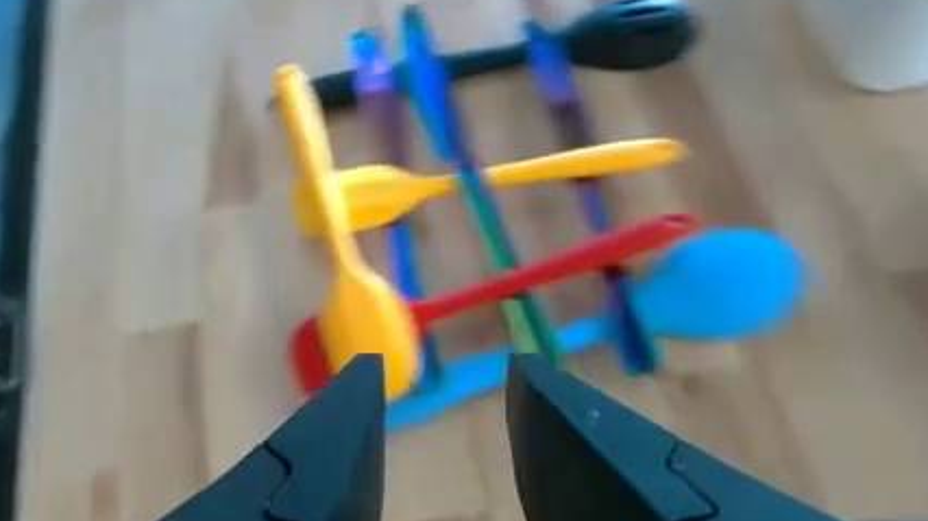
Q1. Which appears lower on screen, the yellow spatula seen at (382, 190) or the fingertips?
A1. The fingertips

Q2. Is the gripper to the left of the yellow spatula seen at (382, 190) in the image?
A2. Nope

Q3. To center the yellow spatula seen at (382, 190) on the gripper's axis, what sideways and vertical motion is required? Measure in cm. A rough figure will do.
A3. Left: 1 centimetre; down: 4 centimetres

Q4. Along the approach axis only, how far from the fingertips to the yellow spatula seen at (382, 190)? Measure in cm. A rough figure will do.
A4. Around 26 centimetres

